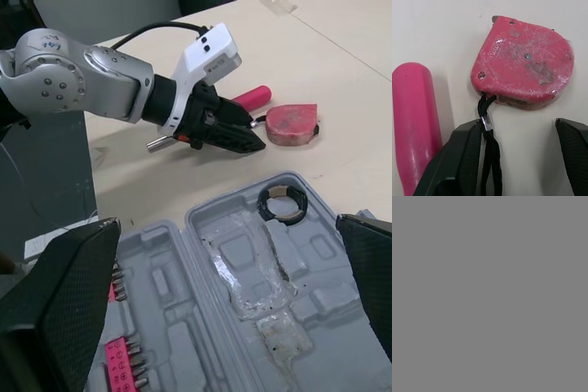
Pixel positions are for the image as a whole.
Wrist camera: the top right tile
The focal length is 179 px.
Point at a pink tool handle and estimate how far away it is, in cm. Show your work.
Location: (412, 132)
Edge pixels: (394, 136), (440, 132)
Size in pixels = √((440 - 394)² + (136 - 132)²) = 46 px
Real size ≈ 2.2 cm
Distance = focal length × real size / size in pixels = 179 × 2.2 / 46 = 8.6 cm
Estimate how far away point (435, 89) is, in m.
0.12
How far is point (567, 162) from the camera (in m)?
0.09
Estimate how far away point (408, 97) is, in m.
0.09
